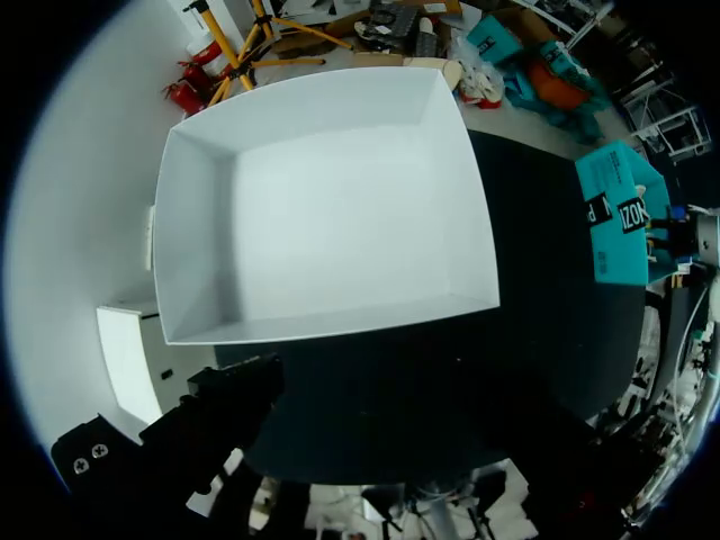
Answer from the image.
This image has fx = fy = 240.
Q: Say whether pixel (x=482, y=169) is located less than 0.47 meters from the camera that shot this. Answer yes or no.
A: yes
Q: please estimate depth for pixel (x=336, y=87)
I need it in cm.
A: 22.8 centimeters
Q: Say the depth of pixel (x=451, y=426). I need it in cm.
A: 34.9 centimeters
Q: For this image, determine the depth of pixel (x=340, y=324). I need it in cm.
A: 25.8 centimeters
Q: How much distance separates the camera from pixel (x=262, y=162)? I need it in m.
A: 0.334 meters
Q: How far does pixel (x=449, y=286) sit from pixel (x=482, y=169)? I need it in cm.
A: 21.2 centimeters
